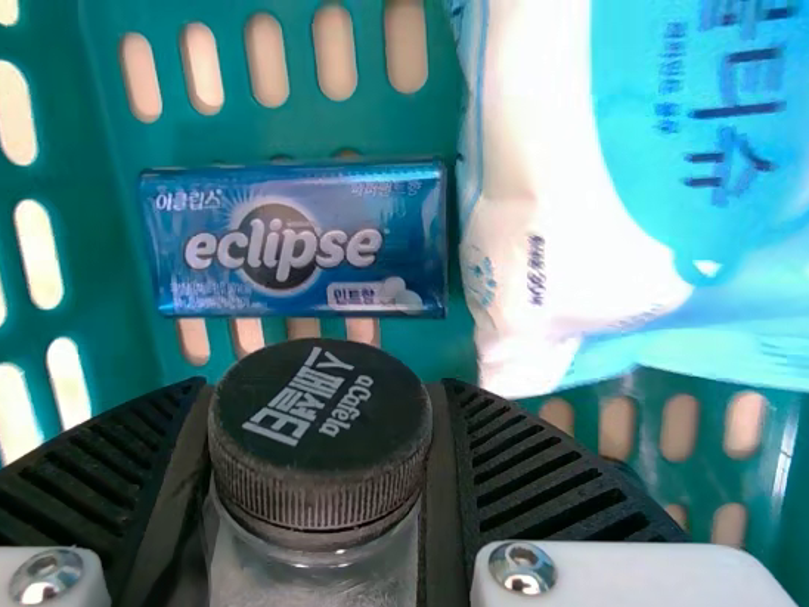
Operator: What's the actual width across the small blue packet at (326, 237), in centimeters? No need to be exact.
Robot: Measured across, the small blue packet at (326, 237) comes to 4 cm.
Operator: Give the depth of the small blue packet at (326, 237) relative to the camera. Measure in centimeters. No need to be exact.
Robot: The estimated depth of the small blue packet at (326, 237) from the camera is 14 cm.
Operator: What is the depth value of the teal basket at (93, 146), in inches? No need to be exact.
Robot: The depth of the teal basket at (93, 146) is 6 in.
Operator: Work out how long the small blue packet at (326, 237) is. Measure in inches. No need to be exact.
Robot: A ruler laid along the small blue packet at (326, 237) would read about 3 in.
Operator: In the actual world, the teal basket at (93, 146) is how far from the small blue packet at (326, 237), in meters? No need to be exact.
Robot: Taking depth into account, the teal basket at (93, 146) and the small blue packet at (326, 237) are 0.07 m apart.
